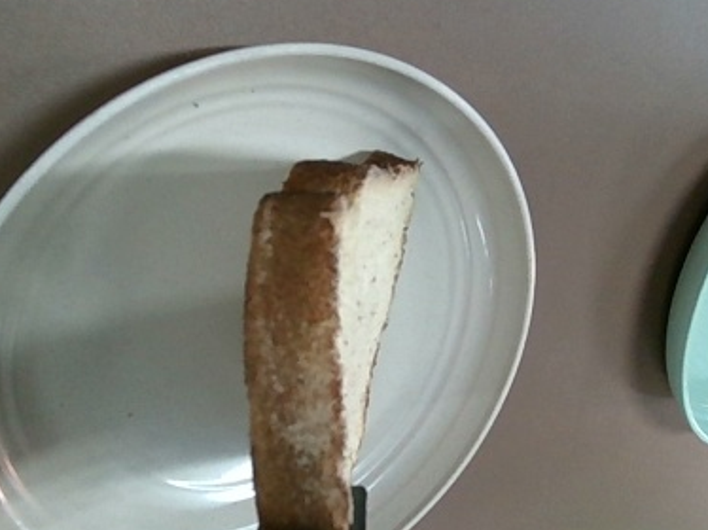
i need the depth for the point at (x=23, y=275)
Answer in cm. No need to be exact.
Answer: 19 centimeters.
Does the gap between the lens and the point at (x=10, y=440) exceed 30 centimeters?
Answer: no
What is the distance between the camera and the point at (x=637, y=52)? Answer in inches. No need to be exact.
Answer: The depth is 12 inches.
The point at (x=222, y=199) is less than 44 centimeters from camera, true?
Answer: yes
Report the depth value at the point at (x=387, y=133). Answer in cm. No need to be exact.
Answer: 24 centimeters.
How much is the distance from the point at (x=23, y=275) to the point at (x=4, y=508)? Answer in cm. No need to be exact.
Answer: They're about 7 centimeters apart.
